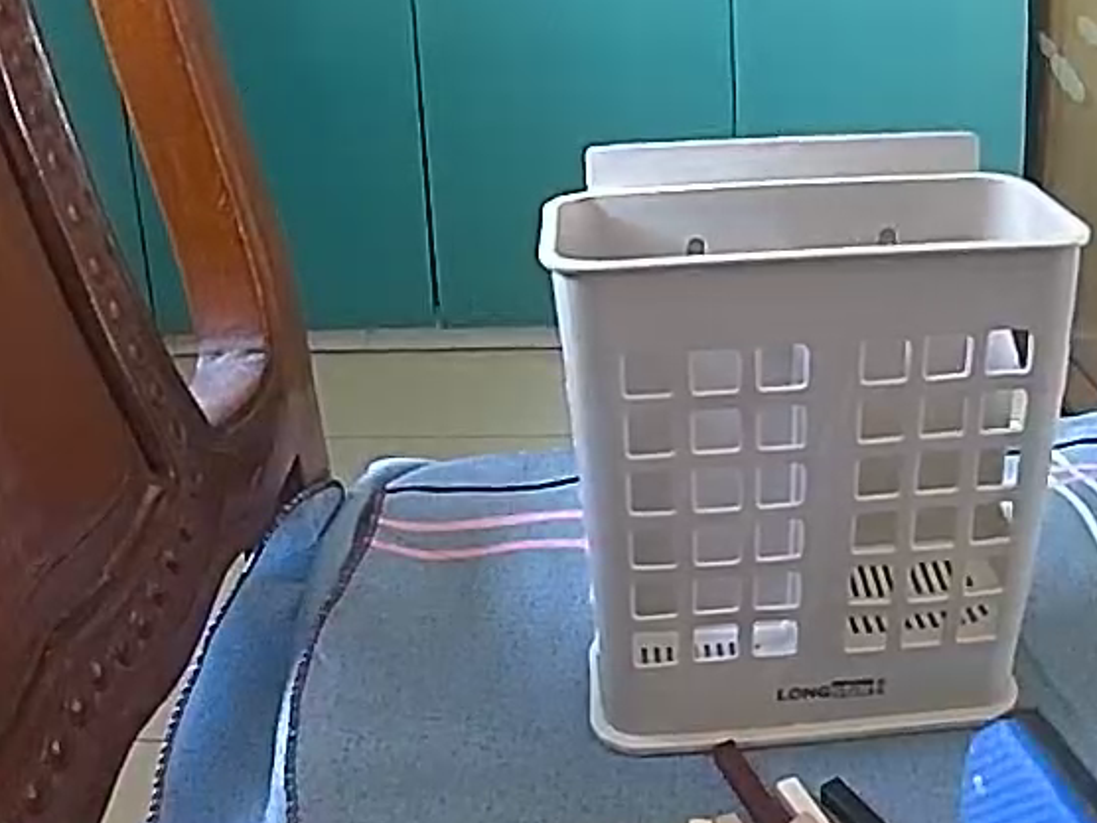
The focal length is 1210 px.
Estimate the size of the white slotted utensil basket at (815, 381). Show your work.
Physical span ≈ 17.1 cm
Edge pixels: (809, 178), (848, 736)
Apparent span = √((848 - 809)² + (736 - 178)²) = 559 px
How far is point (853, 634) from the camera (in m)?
0.336
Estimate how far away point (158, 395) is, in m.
0.331
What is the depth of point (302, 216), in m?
1.701
